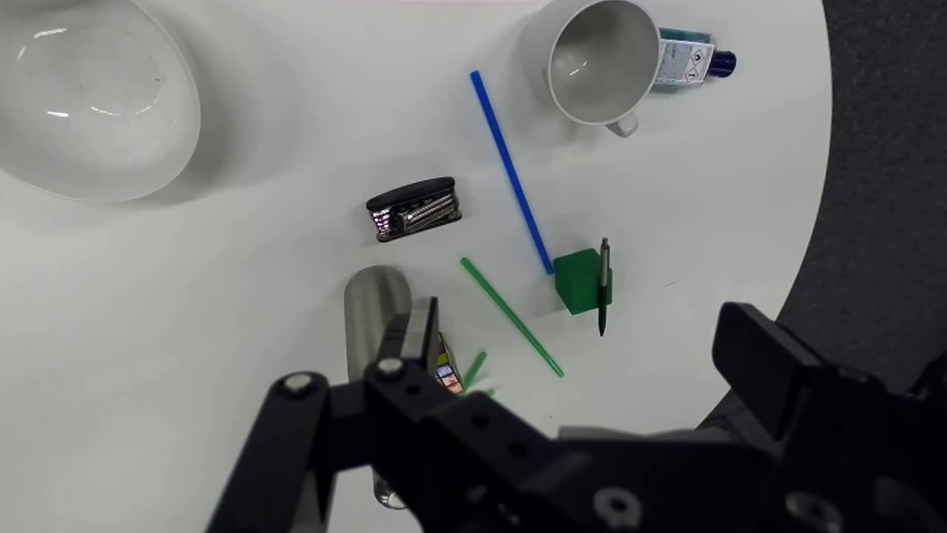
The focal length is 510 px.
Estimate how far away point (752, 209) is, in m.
0.62
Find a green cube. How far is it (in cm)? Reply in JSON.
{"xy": [578, 280], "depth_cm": 56.3}
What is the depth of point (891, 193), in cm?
167.1
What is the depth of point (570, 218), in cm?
56.5
